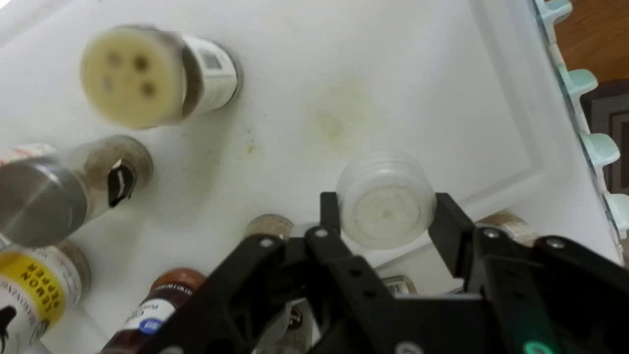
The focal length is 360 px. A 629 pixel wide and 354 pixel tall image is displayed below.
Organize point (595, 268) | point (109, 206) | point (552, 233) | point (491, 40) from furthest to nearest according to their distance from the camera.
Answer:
point (552, 233) → point (491, 40) → point (109, 206) → point (595, 268)

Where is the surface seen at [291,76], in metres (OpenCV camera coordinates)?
(-0.017, -0.070, 0.248)

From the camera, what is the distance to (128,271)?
29.2 cm

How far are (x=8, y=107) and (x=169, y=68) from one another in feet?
0.670

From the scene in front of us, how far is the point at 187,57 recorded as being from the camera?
0.161 meters

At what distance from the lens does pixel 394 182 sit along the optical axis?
0.156 meters

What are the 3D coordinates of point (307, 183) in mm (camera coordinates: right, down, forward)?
(-7, 4, 268)

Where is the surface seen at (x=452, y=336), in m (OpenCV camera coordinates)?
(0.031, 0.036, 0.083)

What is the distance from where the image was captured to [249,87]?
0.250 m

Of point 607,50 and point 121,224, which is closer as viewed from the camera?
point 121,224

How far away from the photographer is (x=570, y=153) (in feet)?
0.967

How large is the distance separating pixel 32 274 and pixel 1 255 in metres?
0.024

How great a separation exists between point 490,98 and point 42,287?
33.3cm

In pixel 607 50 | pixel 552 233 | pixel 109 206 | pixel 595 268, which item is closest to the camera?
pixel 595 268

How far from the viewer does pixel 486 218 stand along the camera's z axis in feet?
0.960

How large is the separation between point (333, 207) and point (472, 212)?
0.551ft

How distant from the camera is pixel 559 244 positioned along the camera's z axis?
0.116m

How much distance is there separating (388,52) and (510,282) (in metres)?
0.187

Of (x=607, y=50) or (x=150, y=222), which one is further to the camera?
(x=607, y=50)

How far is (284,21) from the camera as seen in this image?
0.239 m

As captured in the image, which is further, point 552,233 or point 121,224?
point 552,233

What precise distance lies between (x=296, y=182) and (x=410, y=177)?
0.125 m

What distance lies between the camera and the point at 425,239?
294 mm
